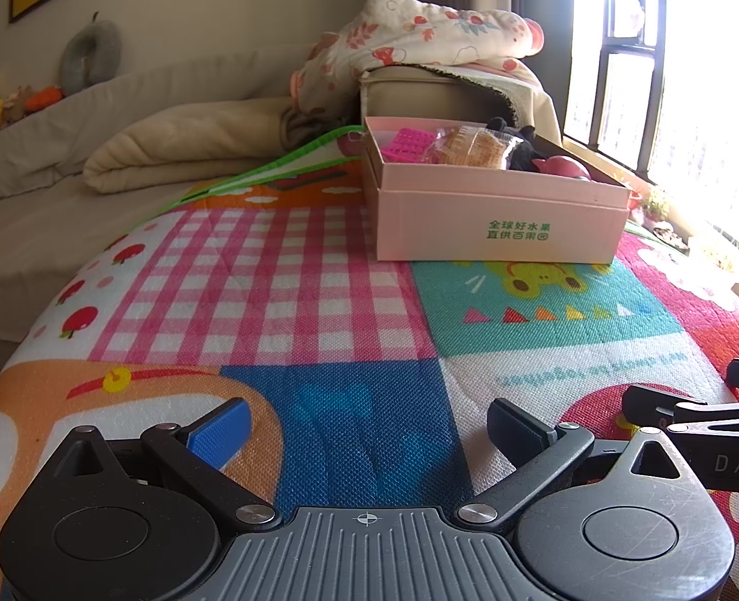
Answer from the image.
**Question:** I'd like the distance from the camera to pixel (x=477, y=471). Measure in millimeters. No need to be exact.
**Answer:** 130 millimetres.

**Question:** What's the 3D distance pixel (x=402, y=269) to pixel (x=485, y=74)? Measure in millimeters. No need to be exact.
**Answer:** 345 millimetres.

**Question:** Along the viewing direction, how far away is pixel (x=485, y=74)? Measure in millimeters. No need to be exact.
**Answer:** 410 millimetres.

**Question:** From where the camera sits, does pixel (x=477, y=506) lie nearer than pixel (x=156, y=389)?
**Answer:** Yes.

